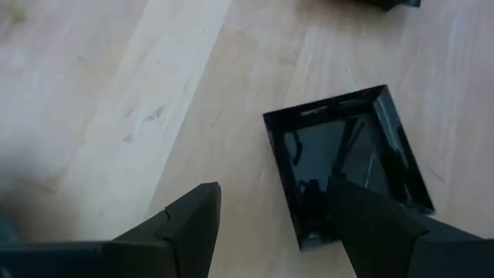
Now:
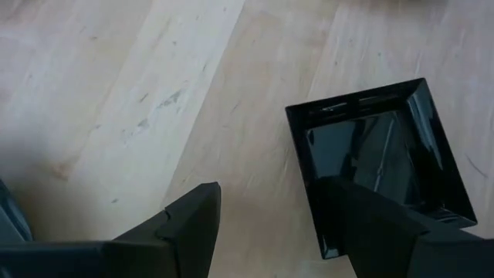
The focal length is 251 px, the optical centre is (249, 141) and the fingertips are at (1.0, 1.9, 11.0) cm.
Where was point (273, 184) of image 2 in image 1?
[252, 187]
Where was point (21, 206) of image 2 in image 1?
[11, 219]
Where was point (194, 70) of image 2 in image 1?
[176, 87]
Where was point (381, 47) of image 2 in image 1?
[348, 64]
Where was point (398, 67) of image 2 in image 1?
[363, 82]
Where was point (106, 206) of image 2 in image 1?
[92, 217]
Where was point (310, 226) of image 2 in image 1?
[288, 223]
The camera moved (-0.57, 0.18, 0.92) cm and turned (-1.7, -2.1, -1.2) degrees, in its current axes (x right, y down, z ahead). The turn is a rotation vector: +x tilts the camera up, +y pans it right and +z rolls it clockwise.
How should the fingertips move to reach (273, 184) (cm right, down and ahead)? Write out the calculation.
Same point in image 1: (252, 187)
Lens distortion: small
With the camera's turn undone = (252, 187) rotated by (1.7, 2.1, 1.2) degrees = (260, 180)
Disparity in x = 260 - 273 = -13 px
Pixels from centre = 260 - 249 = 11 px
Depth = (focal length * move right - pixels from centre * move ahead) / disparity = (251 * (-0.57) - 11 * 0.92) / (-13) = (-143.07 - 10.12) / (-13) = -153.19 / (-13) = 11.8 cm
Right of the camera = (x - centre x) * depth / focal length = (273 - 249) * 11.8 / 251 = 1.1 cm
Down from the camera = (y - centre y) * depth / focal length = (184 - 141) * 11.8 / 251 = 2.0 cm
Offset = (right, down, depth) - fingertips = (1.1, 2.0, 11.8) - (1.0, 1.9, 11.0) = (0.1, 0.1, 0.8) cm
Would the fingertips close on that exact spot? maybe
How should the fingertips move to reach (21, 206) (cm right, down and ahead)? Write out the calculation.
Same point in image 1: (11, 219)
Lens distortion: small
With the camera's turn undone = (11, 219) rotated by (1.7, 2.1, 1.2) degrees = (28, 204)
Disparity in x = 28 - 21 = 7 px, too small to triangulate
Estimated depth: about 11.3 cm
Right of the camera: about -10.4 cm
Down from the camera: about 3.0 cm
Offset = (right, down, depth) - fingertips = (-10.4, 3.0, 11.3) - (1.0, 1.9, 11.0) = (-11.4, 1.1, 0.3) cm
Would the fingertips close on that exact spot? no
